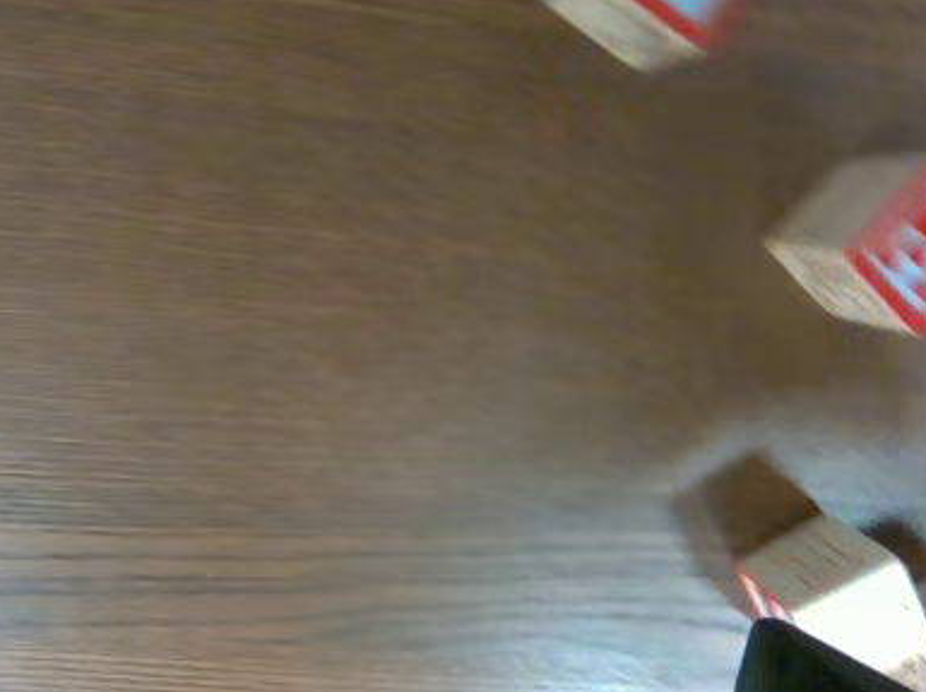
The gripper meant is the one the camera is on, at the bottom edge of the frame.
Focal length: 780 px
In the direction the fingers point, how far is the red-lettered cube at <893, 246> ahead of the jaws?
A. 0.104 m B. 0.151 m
A
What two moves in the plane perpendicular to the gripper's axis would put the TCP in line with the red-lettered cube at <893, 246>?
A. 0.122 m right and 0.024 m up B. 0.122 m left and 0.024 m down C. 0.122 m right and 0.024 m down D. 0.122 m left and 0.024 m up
A
